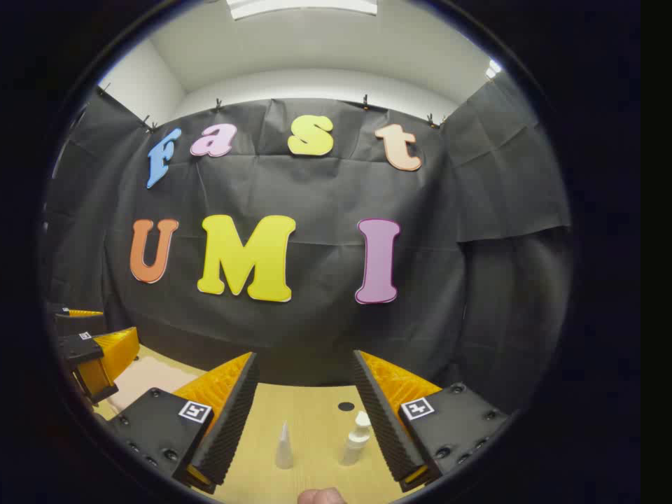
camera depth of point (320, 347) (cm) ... 74.1
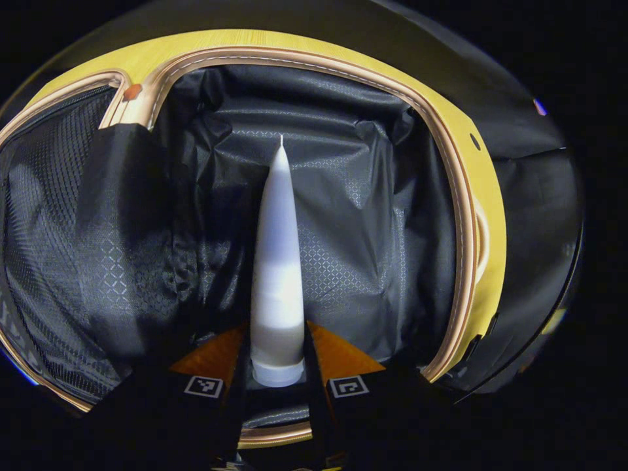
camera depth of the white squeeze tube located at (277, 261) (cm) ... 11.3
